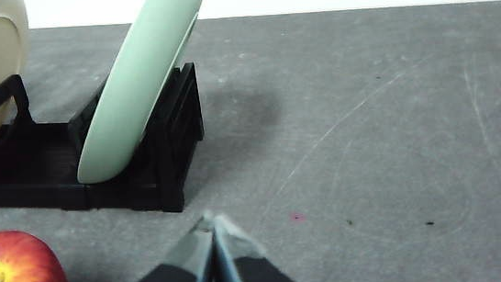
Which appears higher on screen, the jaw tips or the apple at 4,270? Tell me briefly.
In the picture, the jaw tips appear higher than the apple at 4,270.
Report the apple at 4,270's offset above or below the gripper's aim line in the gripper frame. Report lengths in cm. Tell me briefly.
You need 6.3cm down.
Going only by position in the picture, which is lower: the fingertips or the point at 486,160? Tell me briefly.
The fingertips are lower in the picture.
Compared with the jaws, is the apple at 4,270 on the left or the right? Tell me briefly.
Left, judging by the image.
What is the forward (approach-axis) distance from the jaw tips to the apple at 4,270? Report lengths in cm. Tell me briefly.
About 6.0cm.
